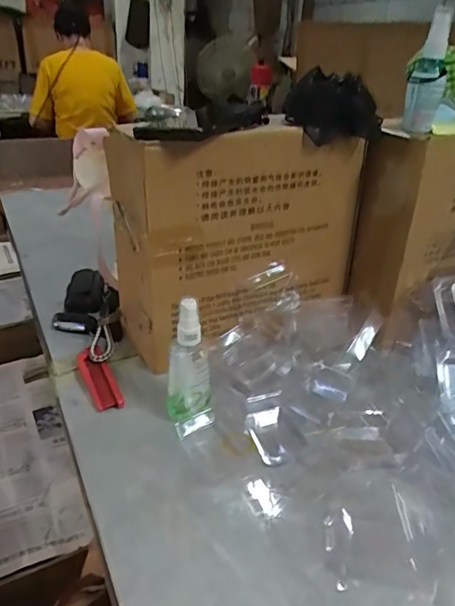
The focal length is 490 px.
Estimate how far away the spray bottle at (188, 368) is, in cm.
48.4
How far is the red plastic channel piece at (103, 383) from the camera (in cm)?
55.5
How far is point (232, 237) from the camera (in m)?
0.554
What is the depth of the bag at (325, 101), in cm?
54.6
